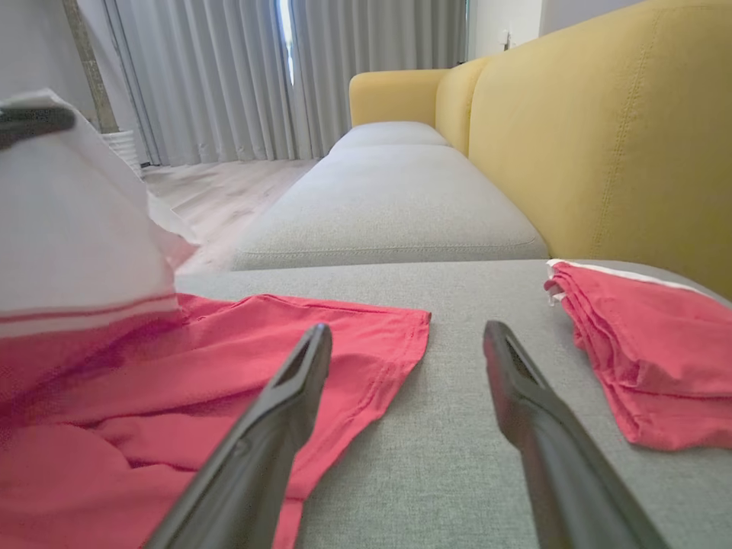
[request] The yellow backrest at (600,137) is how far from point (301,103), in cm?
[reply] about 335.7 centimeters
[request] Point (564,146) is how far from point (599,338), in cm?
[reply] about 48.3 centimeters
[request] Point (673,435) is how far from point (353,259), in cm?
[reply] about 47.9 centimeters
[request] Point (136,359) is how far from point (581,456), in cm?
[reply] about 27.7 centimeters
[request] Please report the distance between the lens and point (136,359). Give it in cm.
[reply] about 26.0 centimeters
